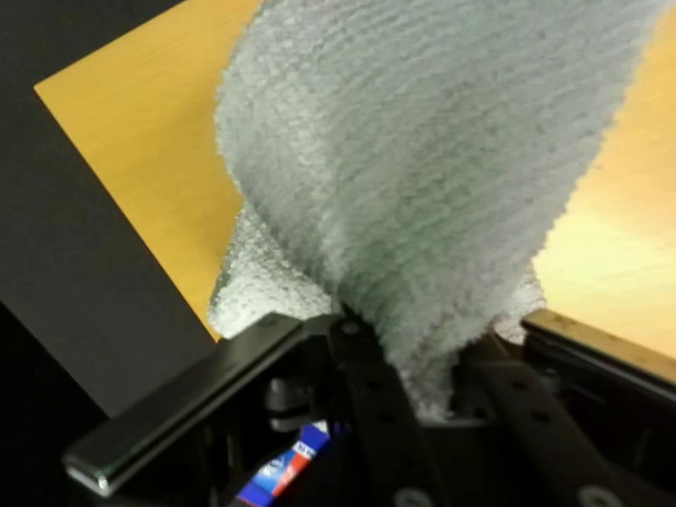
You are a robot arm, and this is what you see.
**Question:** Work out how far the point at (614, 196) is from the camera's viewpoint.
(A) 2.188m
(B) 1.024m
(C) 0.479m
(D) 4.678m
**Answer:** C

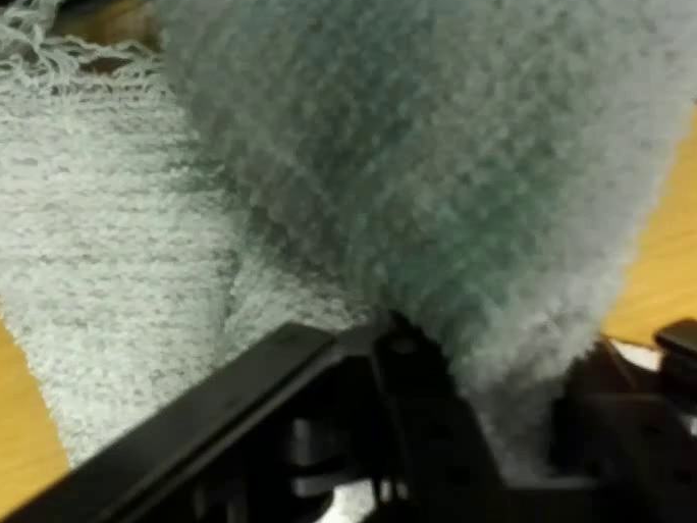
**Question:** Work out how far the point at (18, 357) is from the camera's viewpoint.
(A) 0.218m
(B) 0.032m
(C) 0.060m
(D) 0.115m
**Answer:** A

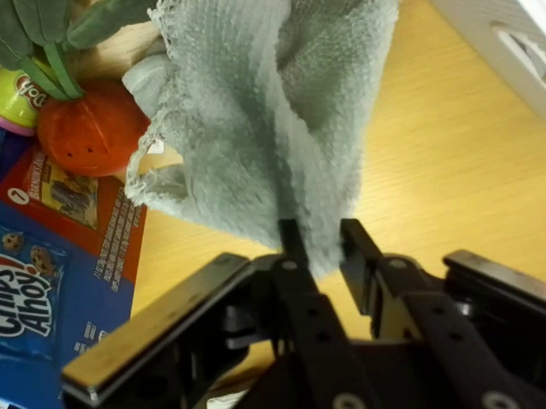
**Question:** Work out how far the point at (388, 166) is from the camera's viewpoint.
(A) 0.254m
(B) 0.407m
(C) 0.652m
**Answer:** B

